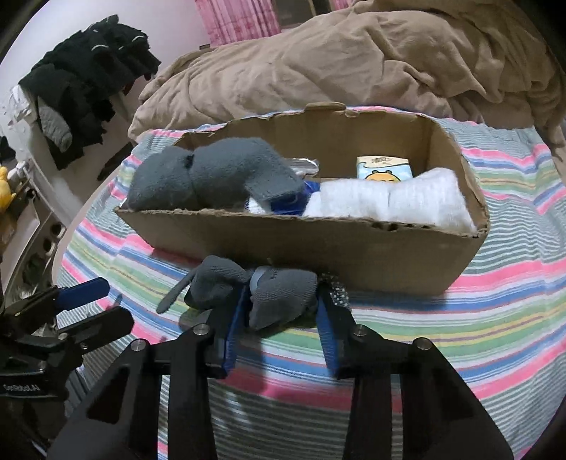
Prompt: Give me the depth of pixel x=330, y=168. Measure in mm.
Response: Pixel x=330, y=168 sits about 194mm away.

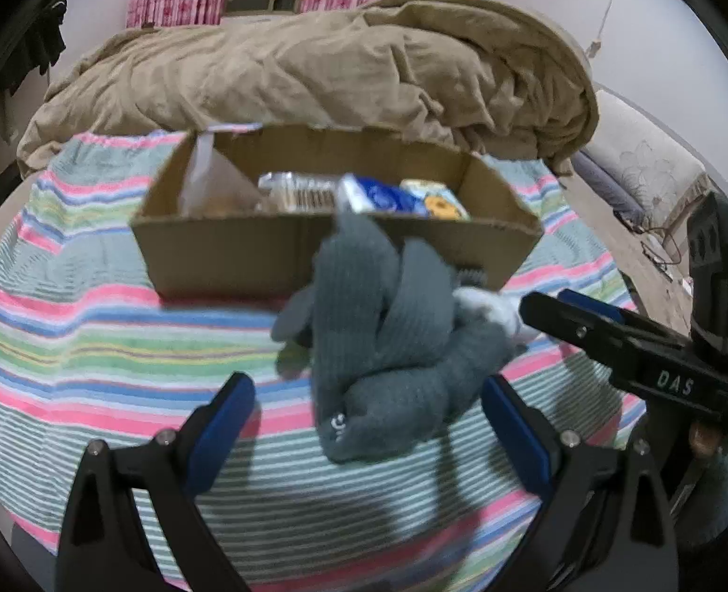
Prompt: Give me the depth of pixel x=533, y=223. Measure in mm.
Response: Pixel x=533, y=223 sits about 179mm away.

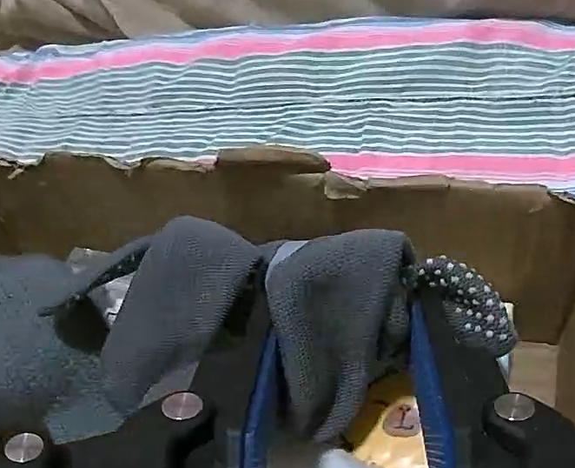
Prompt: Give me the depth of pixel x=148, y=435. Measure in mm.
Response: Pixel x=148, y=435 sits about 77mm away.

